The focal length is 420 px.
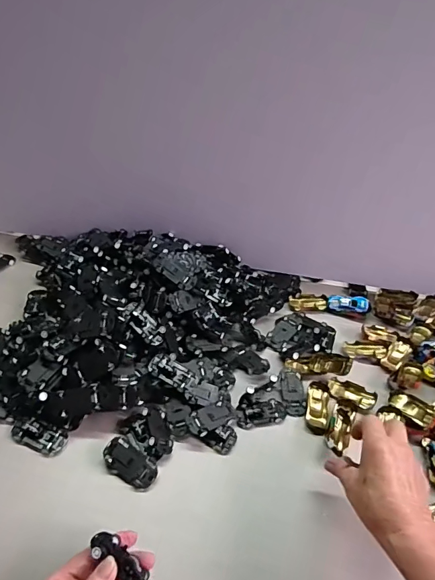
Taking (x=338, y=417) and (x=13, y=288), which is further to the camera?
(x=13, y=288)

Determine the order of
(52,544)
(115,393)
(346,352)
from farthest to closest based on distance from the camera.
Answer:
(346,352) > (115,393) > (52,544)

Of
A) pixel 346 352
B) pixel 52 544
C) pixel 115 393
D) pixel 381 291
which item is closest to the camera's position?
pixel 52 544

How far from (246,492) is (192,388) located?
13.2 centimetres

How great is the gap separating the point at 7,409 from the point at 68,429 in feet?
0.263

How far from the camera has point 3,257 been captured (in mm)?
699

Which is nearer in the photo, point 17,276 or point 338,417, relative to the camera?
point 338,417

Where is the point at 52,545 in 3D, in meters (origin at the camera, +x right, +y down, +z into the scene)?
(-0.166, 0.256, 0.422)

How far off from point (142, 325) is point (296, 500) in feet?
0.898

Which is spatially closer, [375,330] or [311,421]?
[311,421]

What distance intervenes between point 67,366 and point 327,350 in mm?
360

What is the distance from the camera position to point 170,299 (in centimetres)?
56.7

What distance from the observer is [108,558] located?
1.149 feet

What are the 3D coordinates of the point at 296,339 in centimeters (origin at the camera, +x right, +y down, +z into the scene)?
(11.6, 7.3, 61.9)

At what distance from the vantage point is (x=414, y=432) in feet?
1.735

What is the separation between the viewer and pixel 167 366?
52.4 cm

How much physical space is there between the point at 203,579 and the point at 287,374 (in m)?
0.254

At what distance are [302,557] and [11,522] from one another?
298 mm

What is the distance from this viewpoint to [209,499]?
45.8 cm

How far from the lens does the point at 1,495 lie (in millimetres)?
441

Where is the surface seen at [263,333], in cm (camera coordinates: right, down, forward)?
(6.9, 6.6, 63.0)

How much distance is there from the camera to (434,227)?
2.413ft

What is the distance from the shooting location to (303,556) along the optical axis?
0.425 metres
